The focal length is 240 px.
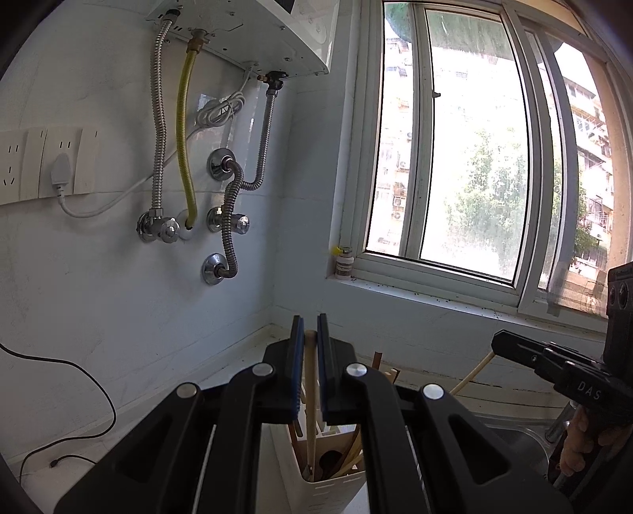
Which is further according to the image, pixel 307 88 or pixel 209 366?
pixel 307 88

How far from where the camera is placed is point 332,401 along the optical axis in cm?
6.8

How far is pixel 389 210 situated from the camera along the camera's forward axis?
60.5 centimetres

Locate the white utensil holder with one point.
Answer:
(336, 490)

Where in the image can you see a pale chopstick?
(311, 399)

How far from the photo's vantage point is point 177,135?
270mm

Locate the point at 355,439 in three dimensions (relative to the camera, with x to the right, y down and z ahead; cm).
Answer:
(4.4, 18.1, 20.3)

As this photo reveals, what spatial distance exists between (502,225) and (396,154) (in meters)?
0.338

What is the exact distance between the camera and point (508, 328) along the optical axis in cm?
41.3

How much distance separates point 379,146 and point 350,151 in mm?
86

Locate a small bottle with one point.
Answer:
(343, 266)

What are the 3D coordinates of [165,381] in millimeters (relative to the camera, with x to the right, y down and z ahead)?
(-294, 230, 378)

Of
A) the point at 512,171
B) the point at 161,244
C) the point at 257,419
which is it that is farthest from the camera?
the point at 512,171

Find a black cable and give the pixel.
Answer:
(114, 413)

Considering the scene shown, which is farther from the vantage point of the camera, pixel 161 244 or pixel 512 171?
pixel 512 171

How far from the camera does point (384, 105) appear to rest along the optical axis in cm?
54.4

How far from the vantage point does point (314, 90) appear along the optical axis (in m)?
0.516

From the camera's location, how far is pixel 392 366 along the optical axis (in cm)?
55.2

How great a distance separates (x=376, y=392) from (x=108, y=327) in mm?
392

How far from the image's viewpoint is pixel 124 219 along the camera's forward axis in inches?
10.57

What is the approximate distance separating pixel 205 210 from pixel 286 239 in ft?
0.845
